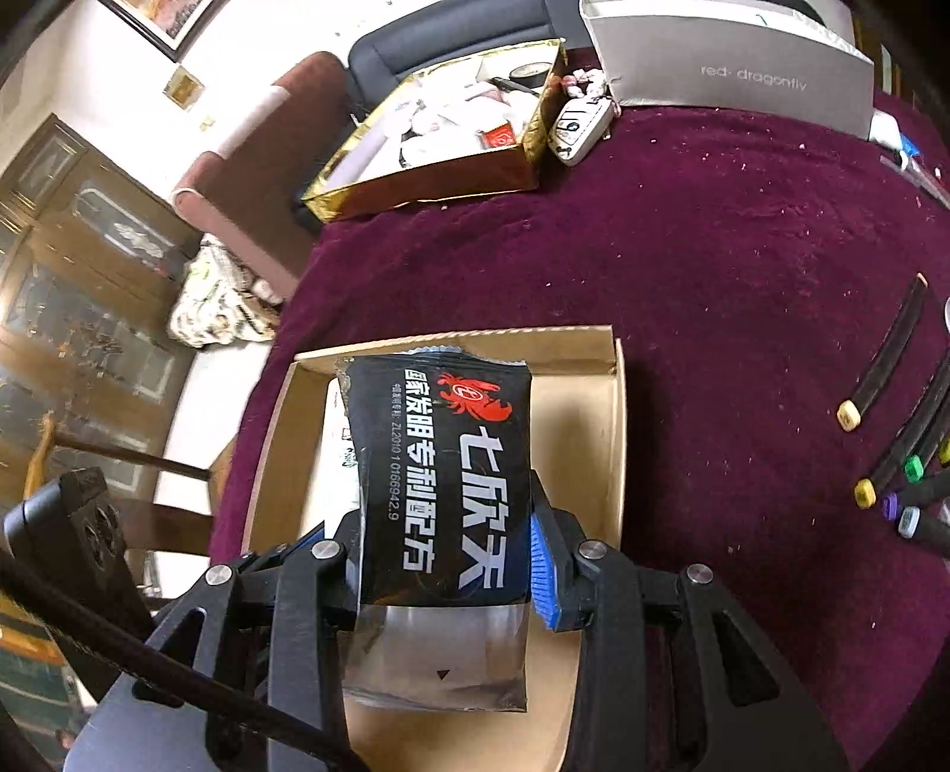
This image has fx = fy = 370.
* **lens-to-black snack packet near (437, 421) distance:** 0.101 m.
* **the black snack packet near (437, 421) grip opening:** 0.045 m.
